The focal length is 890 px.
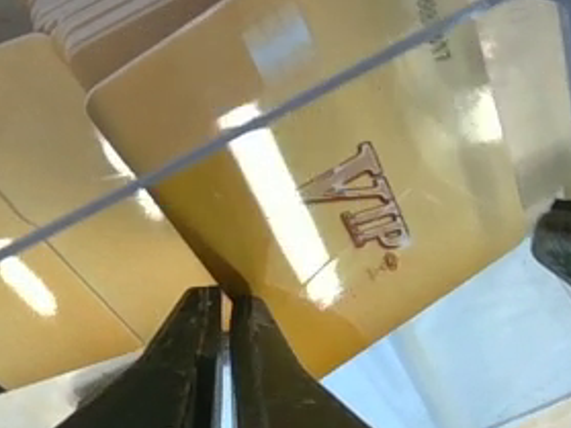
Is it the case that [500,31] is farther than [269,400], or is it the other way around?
[500,31]

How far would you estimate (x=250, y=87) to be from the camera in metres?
0.121

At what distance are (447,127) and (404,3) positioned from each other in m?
0.028

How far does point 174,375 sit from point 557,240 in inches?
2.14

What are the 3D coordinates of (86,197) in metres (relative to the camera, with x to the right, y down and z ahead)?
(-0.035, -0.003, 0.154)

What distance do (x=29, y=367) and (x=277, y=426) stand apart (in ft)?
0.386

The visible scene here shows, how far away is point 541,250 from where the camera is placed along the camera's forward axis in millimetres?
127

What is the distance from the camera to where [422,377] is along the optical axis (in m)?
0.255

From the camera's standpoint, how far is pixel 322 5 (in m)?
0.119

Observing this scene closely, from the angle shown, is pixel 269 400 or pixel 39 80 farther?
pixel 39 80

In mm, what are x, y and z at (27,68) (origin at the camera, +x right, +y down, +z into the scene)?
(-39, -22, 130)

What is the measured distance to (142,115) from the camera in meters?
0.119

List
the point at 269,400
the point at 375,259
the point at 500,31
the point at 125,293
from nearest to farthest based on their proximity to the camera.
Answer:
the point at 269,400 < the point at 500,31 < the point at 375,259 < the point at 125,293

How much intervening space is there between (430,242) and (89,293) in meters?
0.068

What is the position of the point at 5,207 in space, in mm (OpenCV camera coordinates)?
(-49, -1, 153)

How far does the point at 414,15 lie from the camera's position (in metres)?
0.123

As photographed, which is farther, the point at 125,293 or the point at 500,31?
the point at 125,293

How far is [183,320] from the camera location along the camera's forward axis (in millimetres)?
129

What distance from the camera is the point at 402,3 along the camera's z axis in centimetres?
12.2

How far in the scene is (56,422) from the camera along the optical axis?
89mm

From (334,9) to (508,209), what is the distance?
2.37 inches

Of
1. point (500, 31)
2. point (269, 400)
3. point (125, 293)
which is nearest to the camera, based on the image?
point (269, 400)

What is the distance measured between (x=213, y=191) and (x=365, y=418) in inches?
2.09
